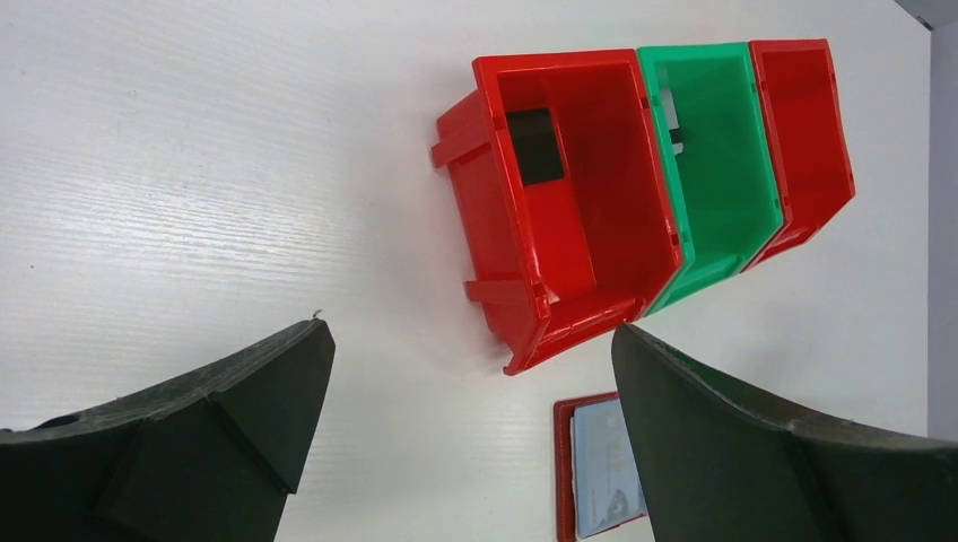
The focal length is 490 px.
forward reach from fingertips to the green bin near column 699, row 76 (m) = 0.273
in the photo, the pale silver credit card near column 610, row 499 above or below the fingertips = below
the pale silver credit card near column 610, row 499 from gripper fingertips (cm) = 28.7
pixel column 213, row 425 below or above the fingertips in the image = below
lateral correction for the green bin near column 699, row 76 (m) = 0.165 right
